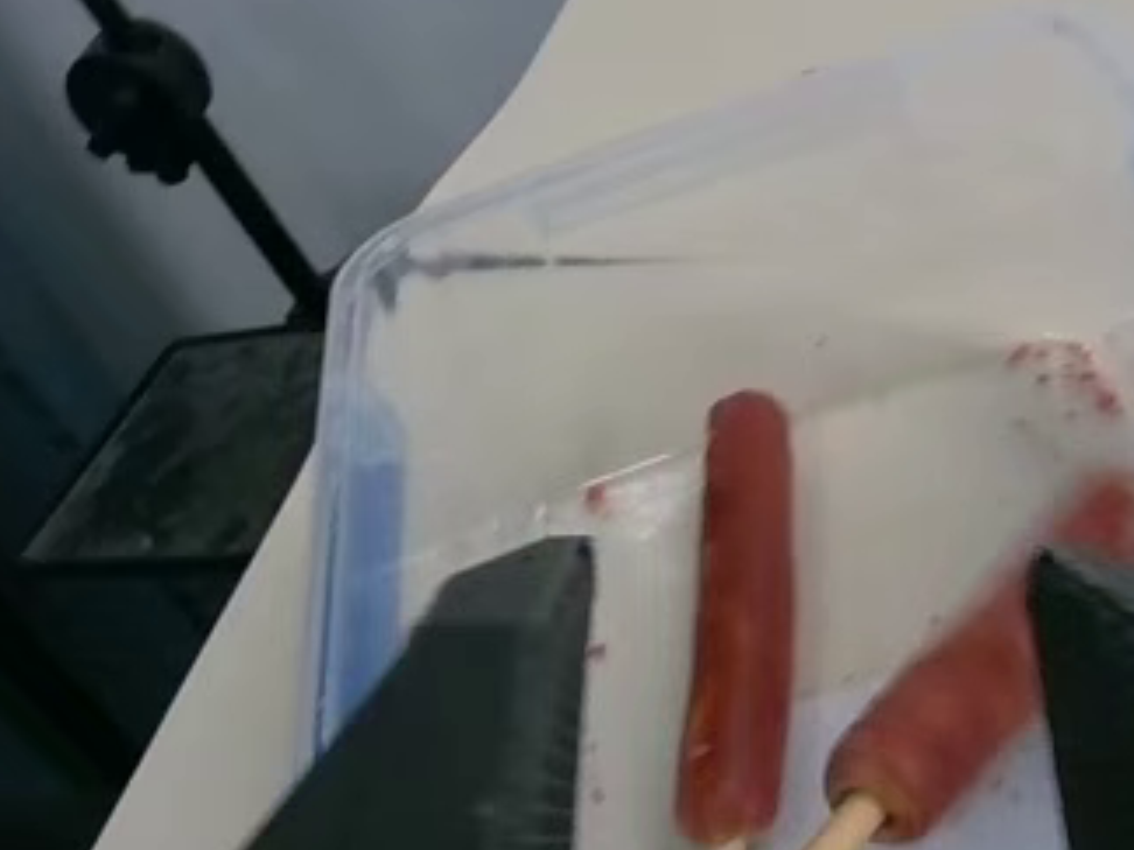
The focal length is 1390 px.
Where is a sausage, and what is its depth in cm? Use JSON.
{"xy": [743, 606], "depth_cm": 24.1}
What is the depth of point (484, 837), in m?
0.07
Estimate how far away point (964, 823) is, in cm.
20.9
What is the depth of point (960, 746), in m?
0.19
